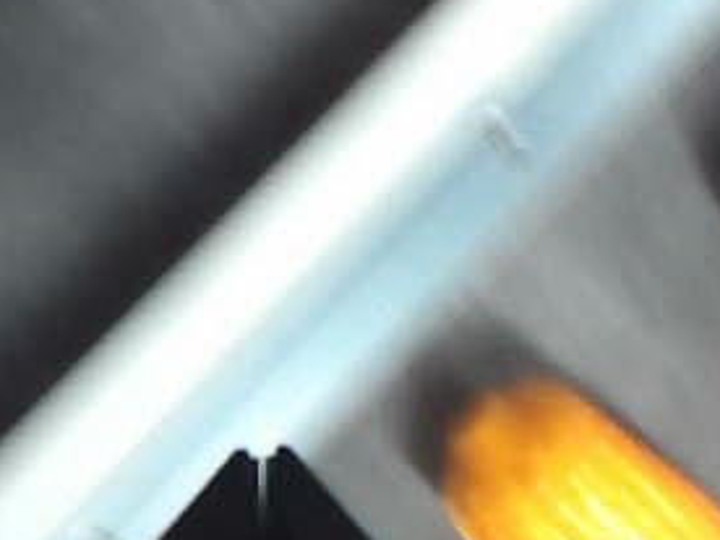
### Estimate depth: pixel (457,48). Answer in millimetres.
298mm

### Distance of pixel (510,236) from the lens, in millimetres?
310mm

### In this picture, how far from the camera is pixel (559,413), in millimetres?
284mm

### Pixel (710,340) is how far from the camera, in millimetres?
323mm

